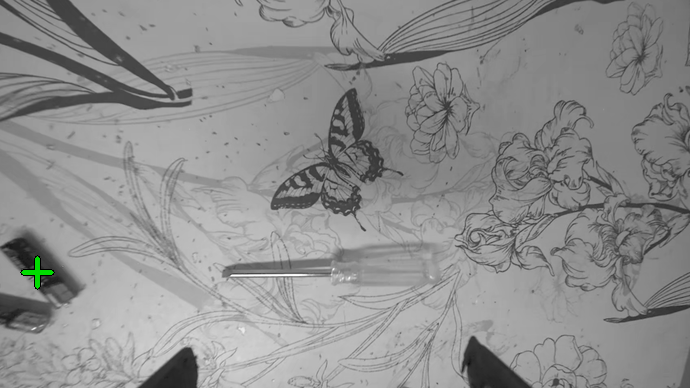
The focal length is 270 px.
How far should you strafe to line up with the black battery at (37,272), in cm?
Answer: left by 16.3
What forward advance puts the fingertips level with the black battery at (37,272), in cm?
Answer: 6.2
